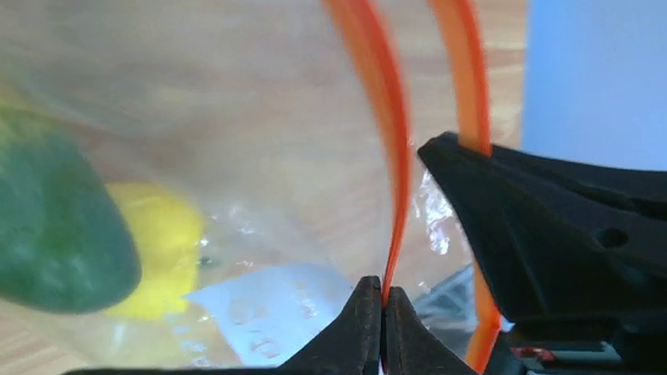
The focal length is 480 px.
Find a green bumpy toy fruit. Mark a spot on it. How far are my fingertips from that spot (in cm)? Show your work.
Where the fingertips would meet: pixel (382, 291), depth: about 14.9 cm
Green bumpy toy fruit: pixel (62, 252), depth: about 25.8 cm
Ahead = object depth - fingertip depth = 25.8 - 14.9 = 10.9 cm
Right of the fingertips: about -17.6 cm
Down from the fingertips: about -0.7 cm
Straight-line distance = sqrt(ahead^2 + right^2 + down^2) = sqrt(10.9^2 + (-17.6)^2 + (-0.7)^2) = 20.7 cm
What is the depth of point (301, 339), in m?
0.419
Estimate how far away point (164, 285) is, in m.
0.311
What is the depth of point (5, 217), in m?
0.238
